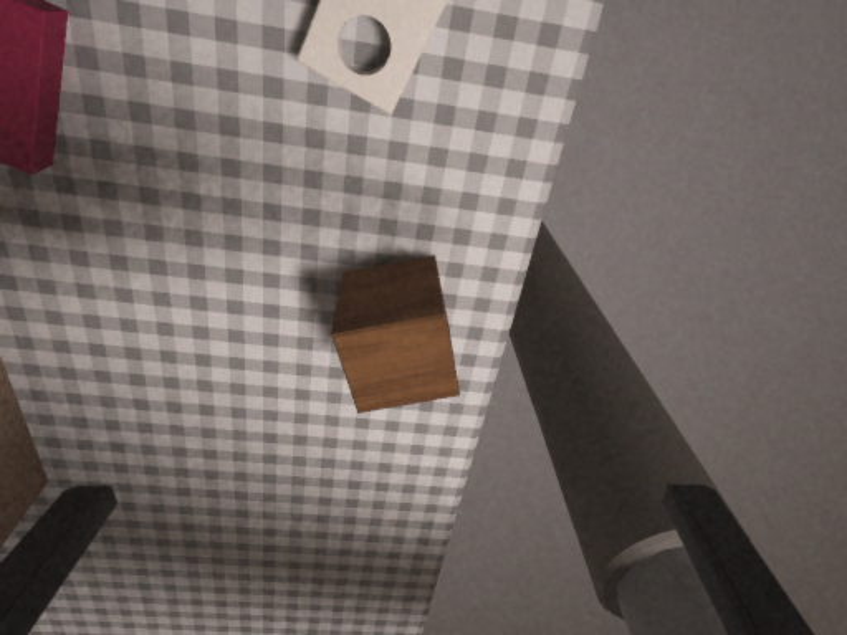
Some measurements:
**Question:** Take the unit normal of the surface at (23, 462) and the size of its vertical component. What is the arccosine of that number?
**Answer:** 90 degrees

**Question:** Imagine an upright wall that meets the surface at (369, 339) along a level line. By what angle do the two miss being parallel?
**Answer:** 89 degrees

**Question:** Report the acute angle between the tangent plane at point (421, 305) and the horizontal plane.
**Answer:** 90 degrees

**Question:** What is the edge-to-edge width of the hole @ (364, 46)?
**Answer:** 1.6 cm

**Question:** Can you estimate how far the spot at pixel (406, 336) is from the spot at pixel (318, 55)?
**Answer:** 8.7 cm

